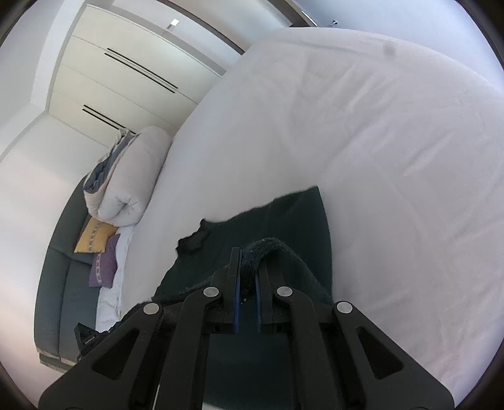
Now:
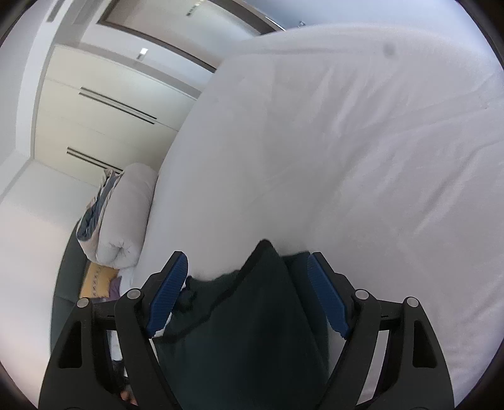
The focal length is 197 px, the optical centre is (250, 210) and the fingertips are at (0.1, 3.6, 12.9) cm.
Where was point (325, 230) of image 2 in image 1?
[333, 173]
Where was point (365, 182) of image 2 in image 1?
[367, 143]
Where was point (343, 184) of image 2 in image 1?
[350, 145]
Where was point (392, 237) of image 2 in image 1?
[383, 179]
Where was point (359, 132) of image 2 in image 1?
[366, 111]
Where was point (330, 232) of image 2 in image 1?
[337, 175]
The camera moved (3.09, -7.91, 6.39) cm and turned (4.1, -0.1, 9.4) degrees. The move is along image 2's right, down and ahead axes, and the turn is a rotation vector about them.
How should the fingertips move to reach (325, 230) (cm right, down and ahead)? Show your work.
Same point in image 1: (333, 173)
Lens distortion: too large to triangulate
Estimated depth ≈ 22.1 cm
Right of the camera ≈ 8.9 cm
Down from the camera ≈ 2.3 cm
From the fingertips = (right, down, depth) − fingertips = (8.9, 2.3, 22.1) − (0.1, 3.6, 12.9) = (8.8, -1.3, 9.2) cm
Would closing now pinch that exact spot? no
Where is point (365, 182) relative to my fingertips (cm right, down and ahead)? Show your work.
Same point in image 1: (367, 143)
Lens distortion: too large to triangulate
Estimated depth ≈ 19.3 cm
Right of the camera ≈ 13.0 cm
Down from the camera ≈ -3.2 cm
From the fingertips = (right, down, depth) − fingertips = (13.0, -3.2, 19.3) − (0.1, 3.6, 12.9) = (12.9, -6.8, 6.4) cm
Would closing now pinch that exact spot? no
